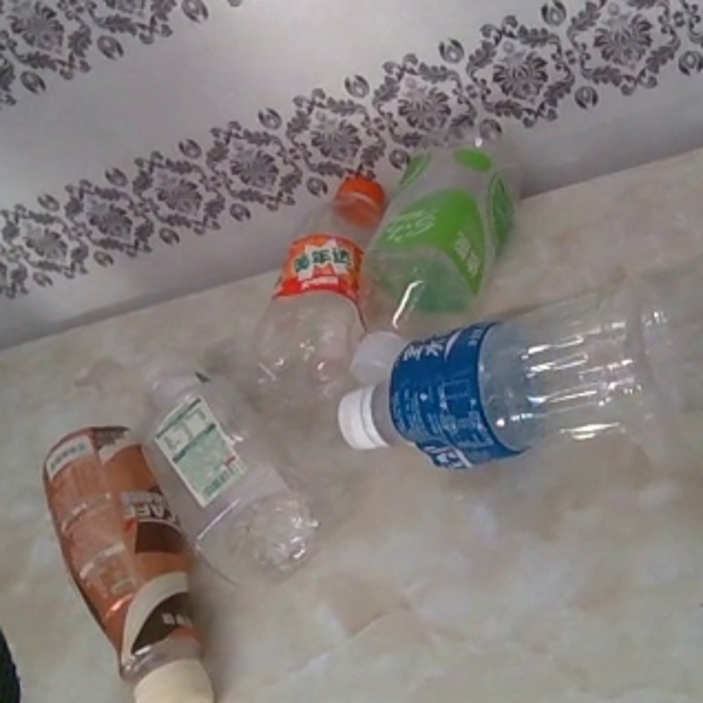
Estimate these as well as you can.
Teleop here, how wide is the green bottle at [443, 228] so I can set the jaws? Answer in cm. 6.4 cm wide.
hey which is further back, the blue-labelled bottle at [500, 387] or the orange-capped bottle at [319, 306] The farther one is the orange-capped bottle.
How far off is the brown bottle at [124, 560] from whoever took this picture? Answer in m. 0.412 m or so.
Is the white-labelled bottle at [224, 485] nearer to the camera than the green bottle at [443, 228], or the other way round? I'd say the white-labelled bottle.
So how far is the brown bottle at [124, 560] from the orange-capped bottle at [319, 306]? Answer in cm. Around 15.8 cm.
